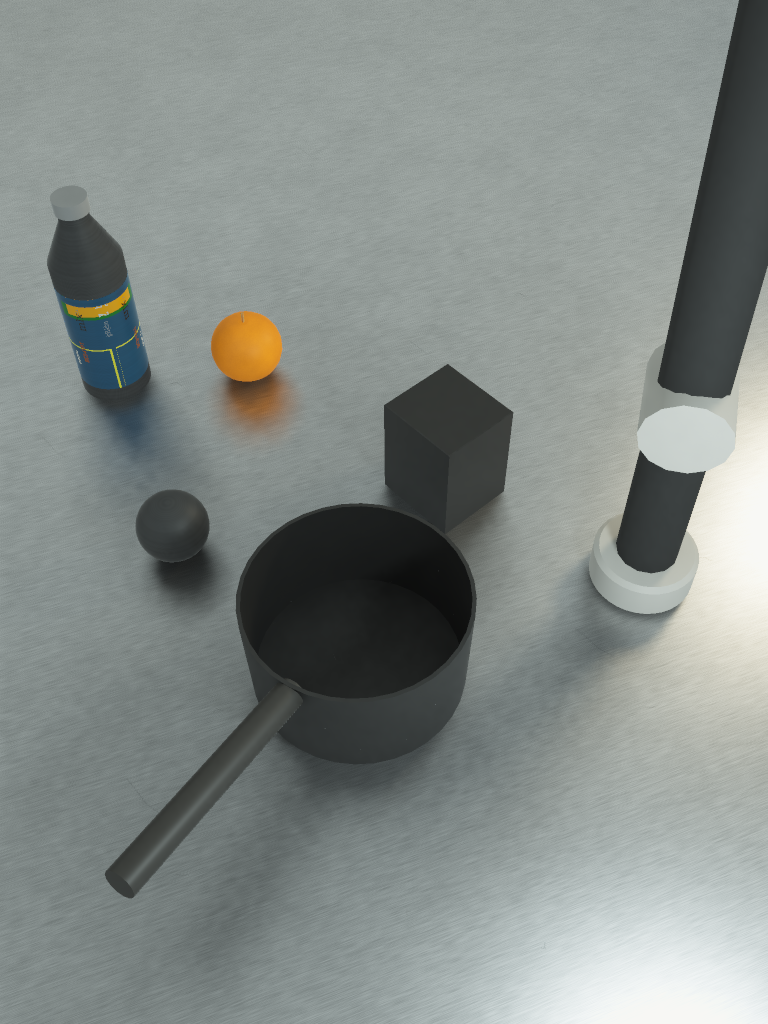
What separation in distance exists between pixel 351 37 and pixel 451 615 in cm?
93.2

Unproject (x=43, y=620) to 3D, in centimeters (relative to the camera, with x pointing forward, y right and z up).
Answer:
(87.9, -27.2, -8.7)

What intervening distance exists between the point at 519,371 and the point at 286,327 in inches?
9.29

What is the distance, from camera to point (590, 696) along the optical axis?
0.833m

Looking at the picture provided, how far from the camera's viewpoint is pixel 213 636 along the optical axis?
0.869m

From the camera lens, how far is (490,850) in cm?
75.8

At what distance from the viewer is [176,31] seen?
1469 mm

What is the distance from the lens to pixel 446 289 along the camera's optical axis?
1132 mm

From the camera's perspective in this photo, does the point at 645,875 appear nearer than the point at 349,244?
Yes

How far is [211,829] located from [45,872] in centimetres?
11.4

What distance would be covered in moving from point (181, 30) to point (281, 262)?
20.33 inches

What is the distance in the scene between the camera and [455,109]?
52.93 inches

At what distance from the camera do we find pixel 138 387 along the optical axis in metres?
1.036

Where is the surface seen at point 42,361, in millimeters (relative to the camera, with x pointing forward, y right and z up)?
(1069, -332, 146)

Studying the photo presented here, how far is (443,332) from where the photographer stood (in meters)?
1.091

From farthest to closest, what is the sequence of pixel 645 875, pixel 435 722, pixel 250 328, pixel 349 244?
pixel 349 244 → pixel 250 328 → pixel 435 722 → pixel 645 875

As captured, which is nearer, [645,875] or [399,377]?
[645,875]
